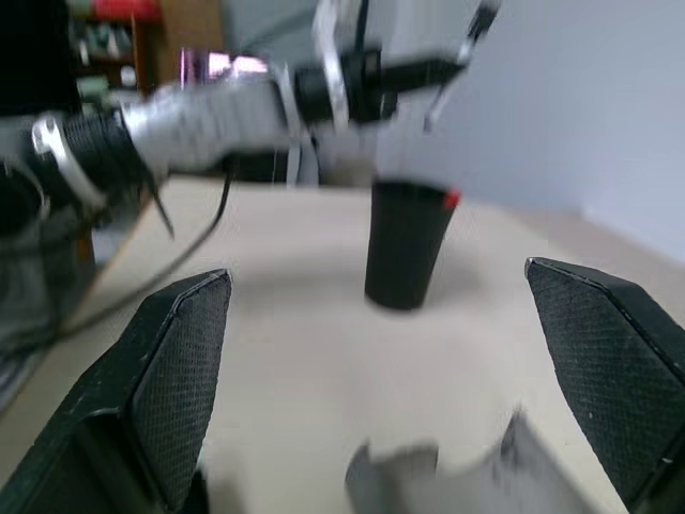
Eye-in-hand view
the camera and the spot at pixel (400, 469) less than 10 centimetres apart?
no
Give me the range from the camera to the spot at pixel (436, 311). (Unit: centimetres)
roughly 41.9 centimetres
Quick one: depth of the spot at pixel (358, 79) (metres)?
roughly 0.304 metres
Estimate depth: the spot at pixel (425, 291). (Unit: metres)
roughly 0.408 metres
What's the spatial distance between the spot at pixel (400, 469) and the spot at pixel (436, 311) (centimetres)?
roughly 20.7 centimetres
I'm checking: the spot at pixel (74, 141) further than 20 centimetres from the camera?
yes
